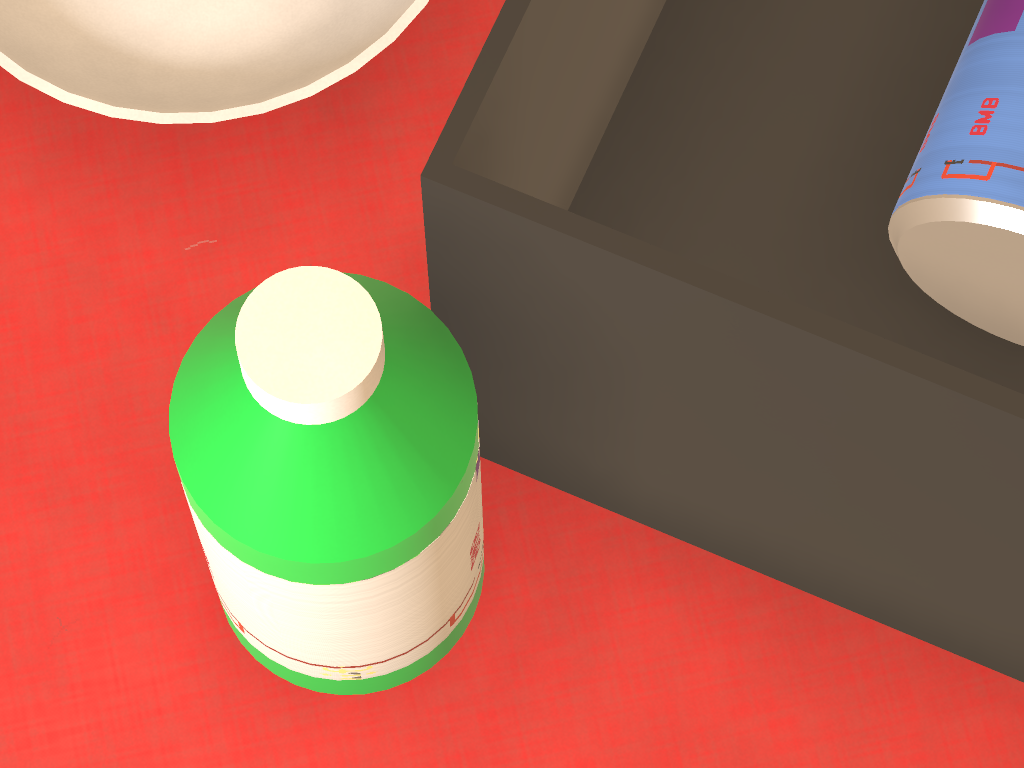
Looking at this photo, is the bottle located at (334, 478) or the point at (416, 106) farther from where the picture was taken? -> the point at (416, 106)
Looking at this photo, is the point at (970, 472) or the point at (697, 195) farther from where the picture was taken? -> the point at (697, 195)
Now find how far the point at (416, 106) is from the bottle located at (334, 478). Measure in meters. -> 0.199 meters
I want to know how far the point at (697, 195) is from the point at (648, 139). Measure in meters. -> 0.020 meters
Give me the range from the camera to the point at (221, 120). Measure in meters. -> 0.821 meters
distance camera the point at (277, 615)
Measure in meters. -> 0.745 meters
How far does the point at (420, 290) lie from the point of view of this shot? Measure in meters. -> 0.841 meters
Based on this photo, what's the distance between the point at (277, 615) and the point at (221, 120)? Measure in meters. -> 0.142 meters
